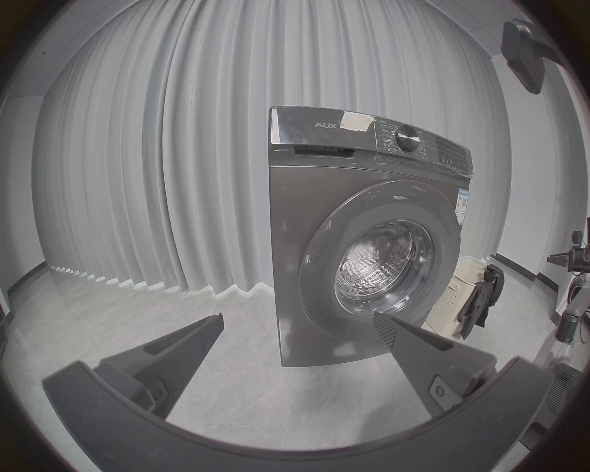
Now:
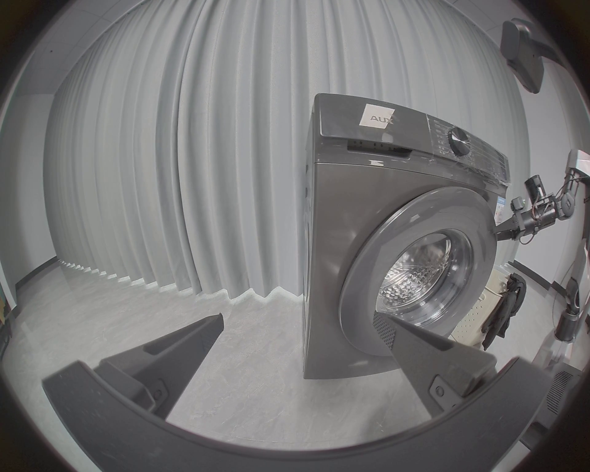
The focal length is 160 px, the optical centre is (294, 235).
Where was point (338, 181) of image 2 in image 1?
[290, 181]
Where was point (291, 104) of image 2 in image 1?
[268, 109]
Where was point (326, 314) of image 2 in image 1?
[291, 300]
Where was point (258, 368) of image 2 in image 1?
[240, 358]
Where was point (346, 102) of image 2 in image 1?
[294, 112]
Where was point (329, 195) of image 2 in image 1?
[283, 194]
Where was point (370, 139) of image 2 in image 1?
[317, 143]
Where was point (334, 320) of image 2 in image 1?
[299, 306]
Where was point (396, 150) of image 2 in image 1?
[345, 151]
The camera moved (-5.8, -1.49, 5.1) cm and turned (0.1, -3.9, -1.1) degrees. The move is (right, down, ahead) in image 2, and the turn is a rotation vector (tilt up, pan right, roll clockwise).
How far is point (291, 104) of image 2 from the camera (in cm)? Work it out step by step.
Match in image 1: (268, 109)
Lens distortion: too large to triangulate
Estimated depth ≈ 59.8 cm
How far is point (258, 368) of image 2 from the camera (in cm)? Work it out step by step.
Match in image 1: (240, 358)
Lens distortion: too large to triangulate
Estimated depth ≈ 52.1 cm
